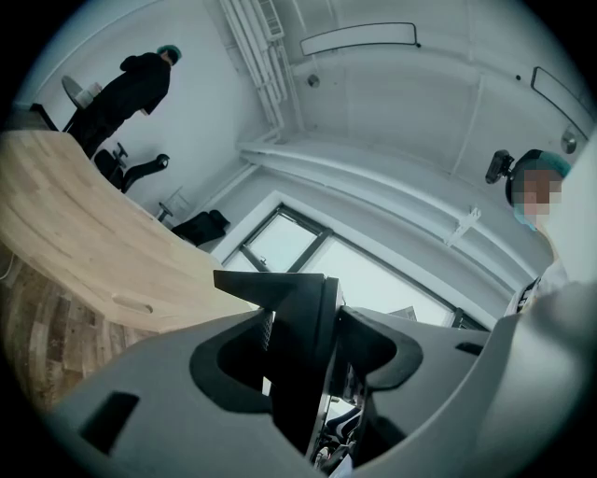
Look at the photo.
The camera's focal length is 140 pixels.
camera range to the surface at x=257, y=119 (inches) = 83.6
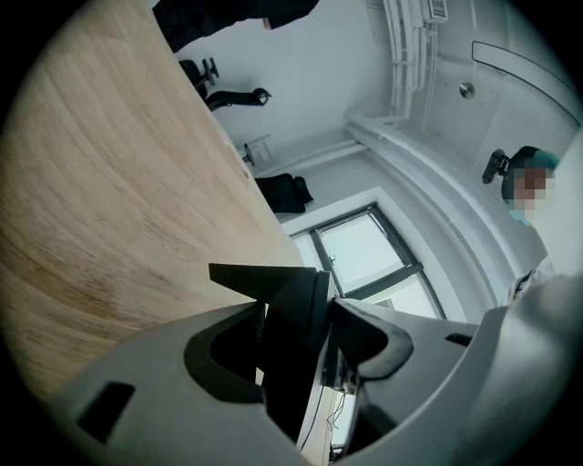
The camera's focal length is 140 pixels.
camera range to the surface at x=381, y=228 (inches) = 58.0
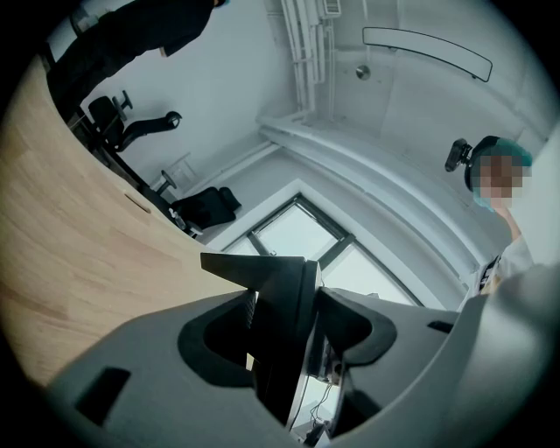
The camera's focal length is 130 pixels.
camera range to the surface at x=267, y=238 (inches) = 66.5
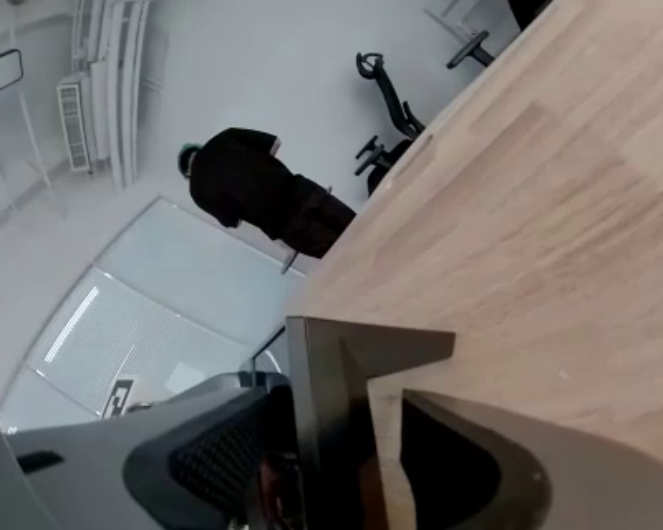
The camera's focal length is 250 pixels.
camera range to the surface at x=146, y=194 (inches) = 96.1
